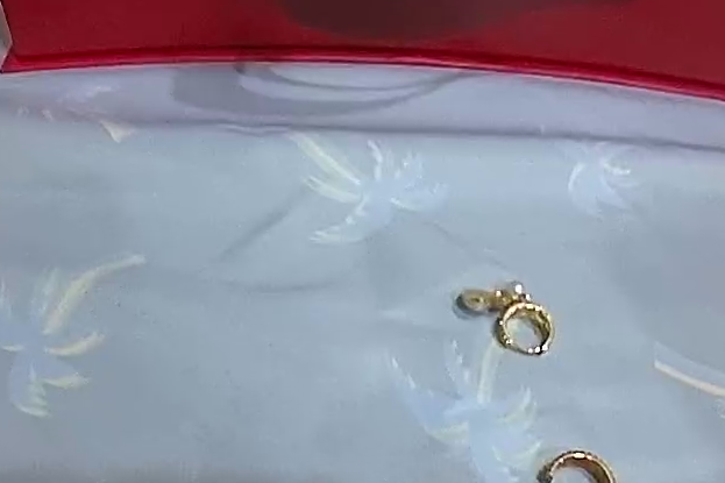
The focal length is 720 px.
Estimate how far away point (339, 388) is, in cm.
16.7
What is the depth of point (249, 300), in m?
0.179
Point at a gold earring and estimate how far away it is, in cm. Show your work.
Pixel: (512, 307)
Edge pixels: (483, 289), (548, 348)
Span in the image = √((548 - 483)² + (348 - 289)²) = 88 px
Actual span ≈ 2.3 cm
Depth = focal length × actual span / span in the image = 720 × 2.3 / 88 = 18.8 cm
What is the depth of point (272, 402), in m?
0.163
